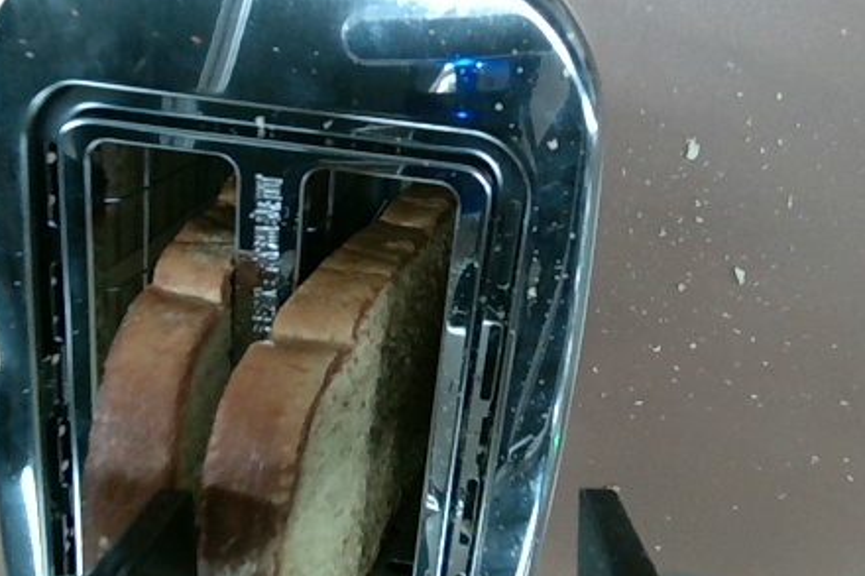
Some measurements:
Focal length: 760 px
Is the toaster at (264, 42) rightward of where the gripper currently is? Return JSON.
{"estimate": false}
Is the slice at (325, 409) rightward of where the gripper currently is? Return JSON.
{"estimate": false}
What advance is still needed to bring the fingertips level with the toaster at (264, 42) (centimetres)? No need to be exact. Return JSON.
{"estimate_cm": 1}
